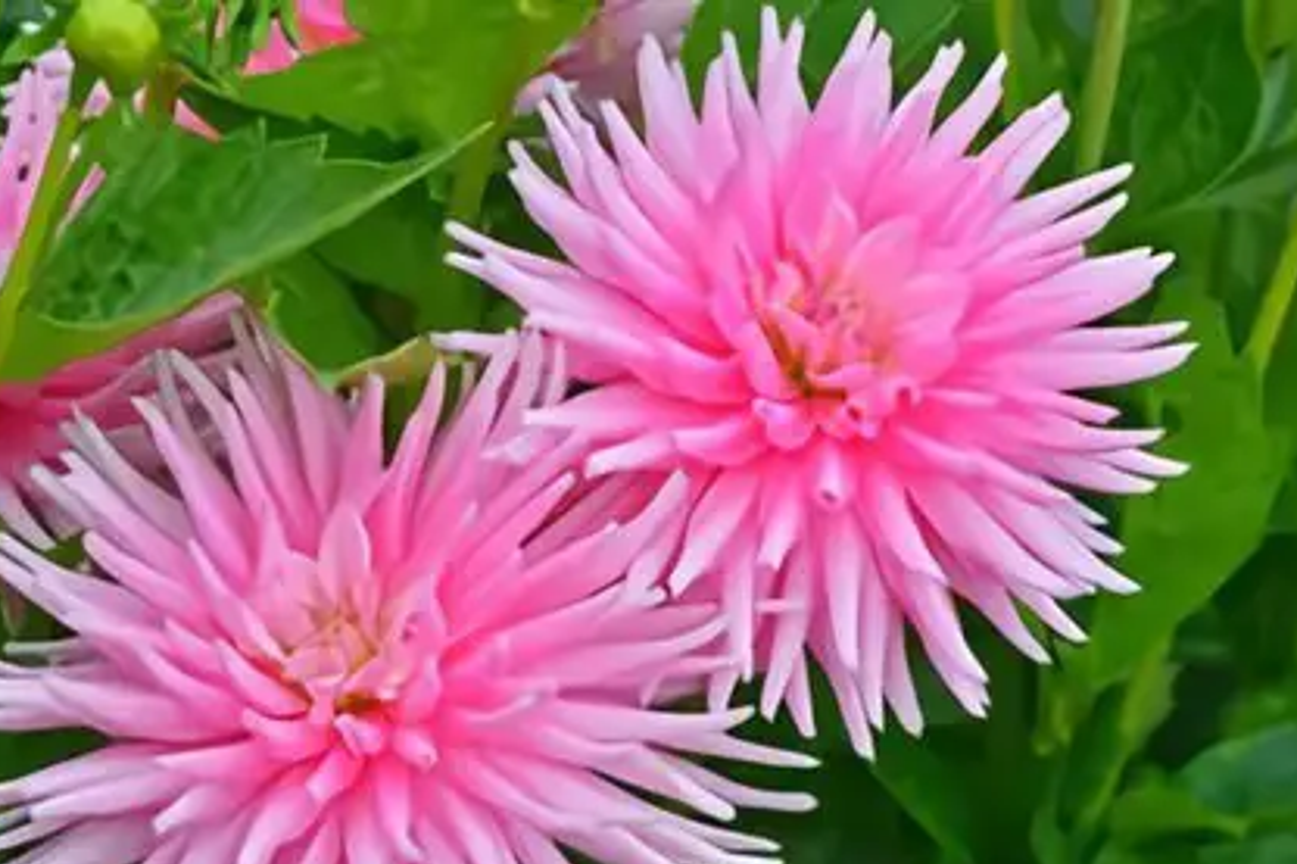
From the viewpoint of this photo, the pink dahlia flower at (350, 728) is 66.8 cm away.
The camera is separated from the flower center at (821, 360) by 68.6 cm.
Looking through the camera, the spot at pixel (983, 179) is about 69.0 cm away.
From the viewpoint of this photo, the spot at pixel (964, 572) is 68.6 cm away.
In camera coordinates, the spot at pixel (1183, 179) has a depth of 78.8 cm.
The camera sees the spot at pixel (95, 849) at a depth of 67.3 cm.
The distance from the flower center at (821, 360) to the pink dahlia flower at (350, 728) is 9.9 cm.
